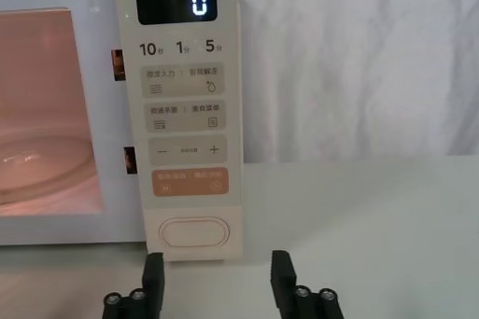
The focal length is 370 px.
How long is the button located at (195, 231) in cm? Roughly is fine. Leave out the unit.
6
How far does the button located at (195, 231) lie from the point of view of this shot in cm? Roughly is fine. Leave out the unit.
30
